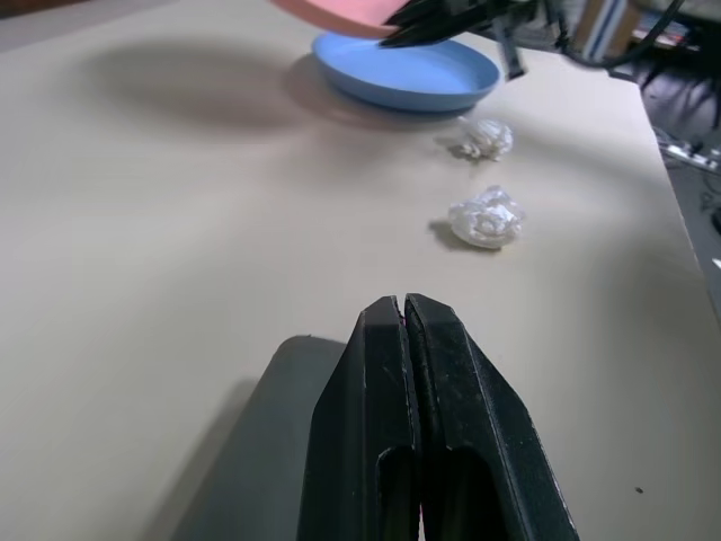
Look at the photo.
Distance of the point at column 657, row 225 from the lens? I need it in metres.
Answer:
0.329 m
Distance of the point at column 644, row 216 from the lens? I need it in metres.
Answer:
0.336 m
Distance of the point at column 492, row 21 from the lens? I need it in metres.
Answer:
0.309 m
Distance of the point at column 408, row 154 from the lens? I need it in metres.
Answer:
0.347 m
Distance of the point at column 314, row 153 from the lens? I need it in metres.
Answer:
0.328 m
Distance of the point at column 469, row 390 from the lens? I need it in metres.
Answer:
0.064 m
